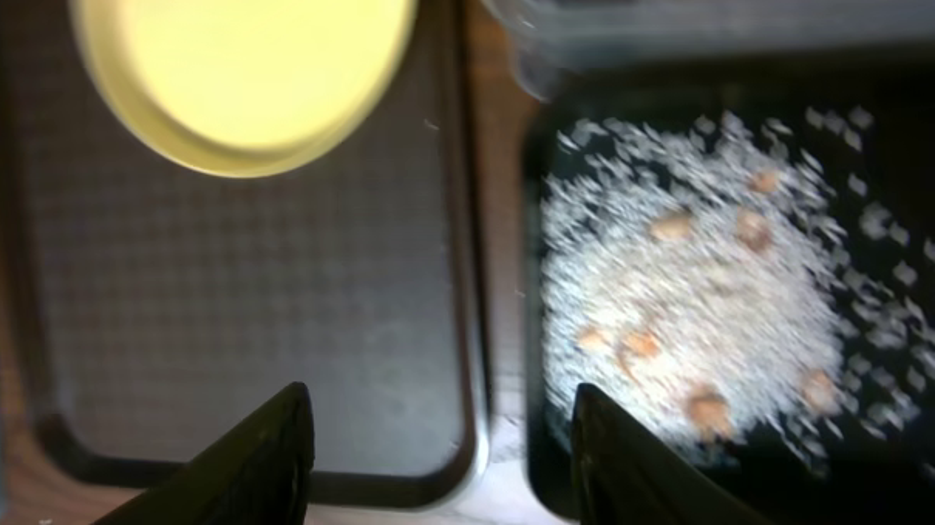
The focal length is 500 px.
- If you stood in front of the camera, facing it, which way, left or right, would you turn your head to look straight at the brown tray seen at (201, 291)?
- Right.
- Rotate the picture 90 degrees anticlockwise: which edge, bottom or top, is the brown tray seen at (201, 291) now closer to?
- Bottom.
